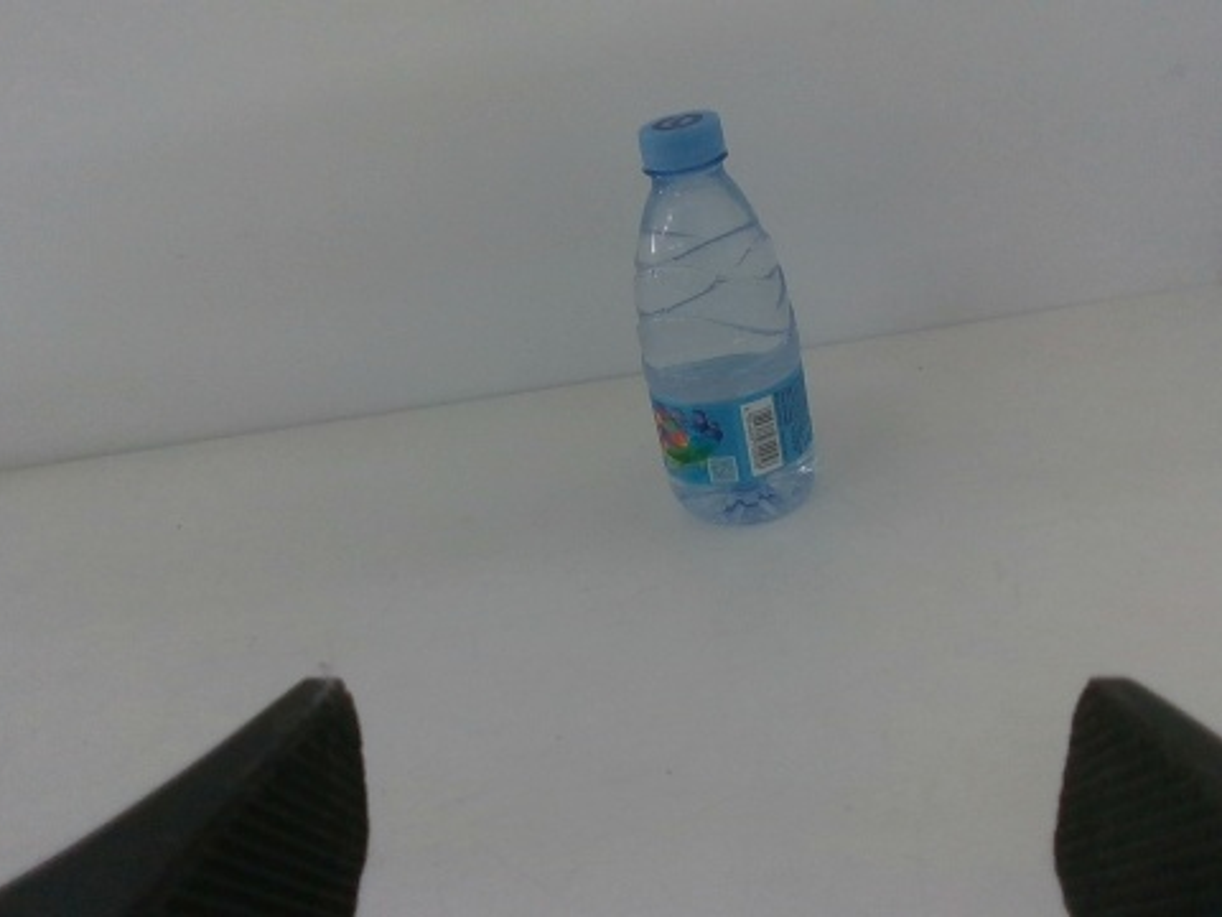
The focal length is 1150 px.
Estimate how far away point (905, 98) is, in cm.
57.0
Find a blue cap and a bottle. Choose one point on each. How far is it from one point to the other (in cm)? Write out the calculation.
Blue cap: pixel (683, 138), depth ~ 42.7 cm
Bottle: pixel (711, 289), depth ~ 44.8 cm
Offset in the image plane ~ 5.4 cm
Depth offset = 44.8 - 42.7 = 2.1 cm
Total distance = sqrt(offset in the image plane**2 + depth offset**2) = sqrt(5.4**2 + 2.1**2) = 5.8 cm
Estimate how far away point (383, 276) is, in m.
0.633
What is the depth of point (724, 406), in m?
0.461
